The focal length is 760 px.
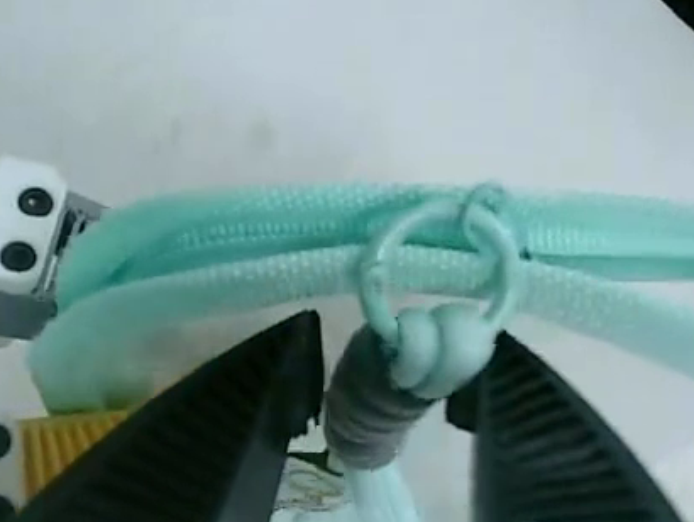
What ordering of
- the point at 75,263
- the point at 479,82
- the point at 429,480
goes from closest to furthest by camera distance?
the point at 75,263, the point at 429,480, the point at 479,82

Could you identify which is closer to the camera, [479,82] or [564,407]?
[564,407]

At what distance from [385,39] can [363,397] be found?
305mm

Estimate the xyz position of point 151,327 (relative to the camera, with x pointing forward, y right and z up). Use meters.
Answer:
(0.139, -0.035, -0.012)

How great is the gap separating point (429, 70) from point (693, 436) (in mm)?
216

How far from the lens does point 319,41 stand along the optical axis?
0.390 m

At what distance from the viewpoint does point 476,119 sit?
38.8 cm

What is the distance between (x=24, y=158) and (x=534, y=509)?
0.992 feet

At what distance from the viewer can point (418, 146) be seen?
1.233 ft

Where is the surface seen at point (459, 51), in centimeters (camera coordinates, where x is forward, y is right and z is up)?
(40.3, 6.1, 11.2)

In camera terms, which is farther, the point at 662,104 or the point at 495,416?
the point at 662,104

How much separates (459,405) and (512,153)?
285 mm

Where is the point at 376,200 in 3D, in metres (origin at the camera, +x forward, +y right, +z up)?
(0.121, 0.005, 0.010)

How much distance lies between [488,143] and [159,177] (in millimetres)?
163

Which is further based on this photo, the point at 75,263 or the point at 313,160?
the point at 313,160

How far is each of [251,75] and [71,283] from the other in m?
0.255

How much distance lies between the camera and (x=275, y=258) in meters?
0.123

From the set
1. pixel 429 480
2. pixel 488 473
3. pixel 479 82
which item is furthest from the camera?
pixel 479 82

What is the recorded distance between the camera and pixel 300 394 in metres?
0.124

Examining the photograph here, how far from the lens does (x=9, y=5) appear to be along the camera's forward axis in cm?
36.5

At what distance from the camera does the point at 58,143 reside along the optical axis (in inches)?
13.40

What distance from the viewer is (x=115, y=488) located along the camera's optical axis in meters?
0.091

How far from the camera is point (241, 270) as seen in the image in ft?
0.410
